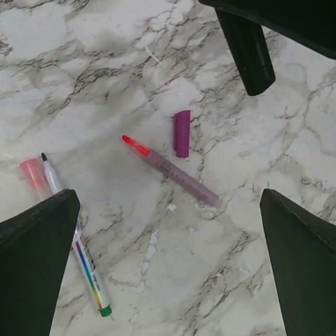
The magenta cap at (181,133), left or right of the fingertips, and how much? (Unit: millimetres) Leave out the unit. Count right as positive. +4
Is the gripper going to be short of the magenta cap at (181,133) even after moving 200 mm in the direction it points? no
How far are the gripper fingertips from the slim pink pen at (171,171)? (Unit: millimetres) Leave out the unit. 147
